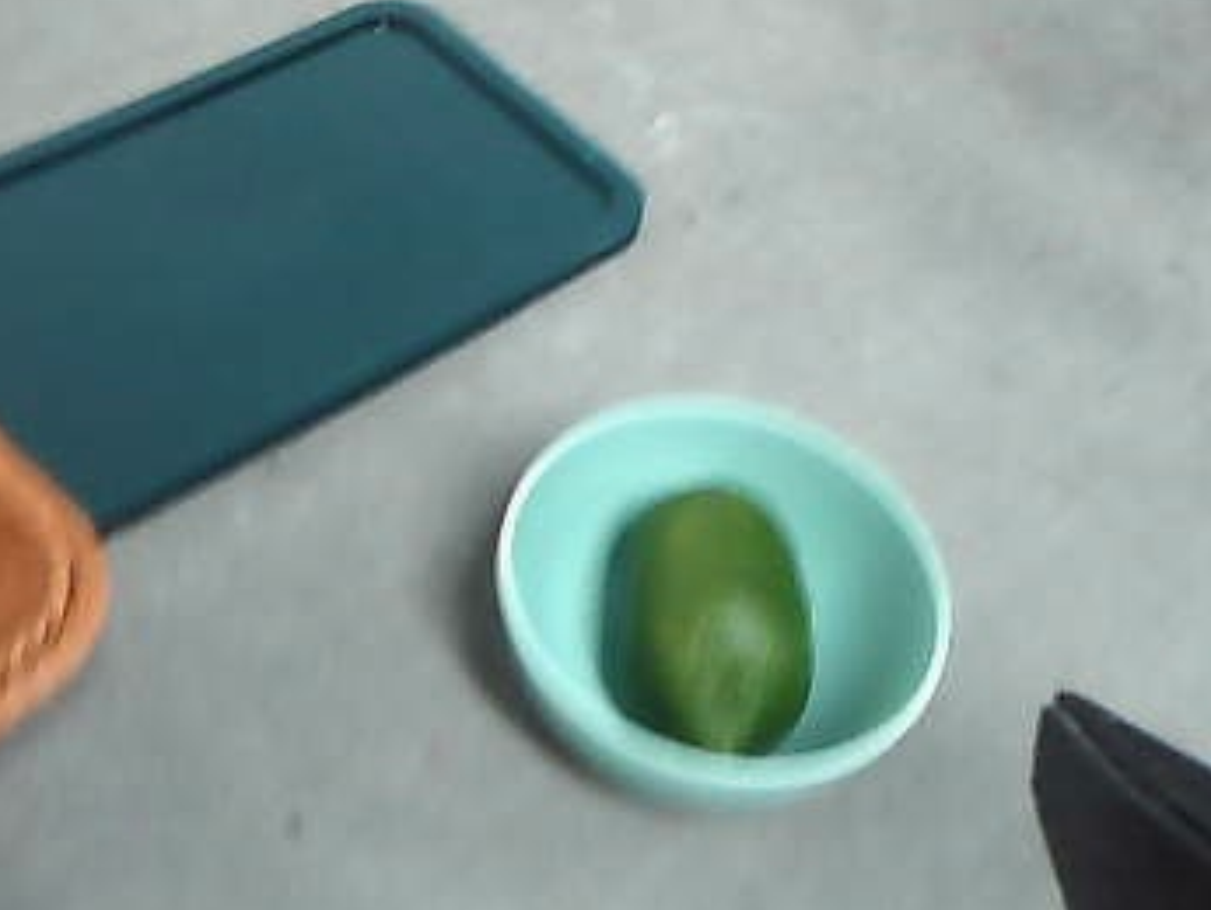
Operator: Tell me the width of the dull green avocado seen at (705, 652) in the real world. Answer in millimeters.
Robot: Maybe 56 millimetres.
Operator: what's the real distance the dull green avocado seen at (705, 652) to the teal bowl seen at (862, 540)
Answer in millimeters.
Robot: Just about 65 millimetres.
Operator: I'd like the distance from the camera to the dull green avocado seen at (705, 652). Answer in millimeters.
Robot: That's 426 millimetres.
Operator: Depth reading at the teal bowl seen at (862, 540), in millimeters?
Robot: Estimated at 458 millimetres.
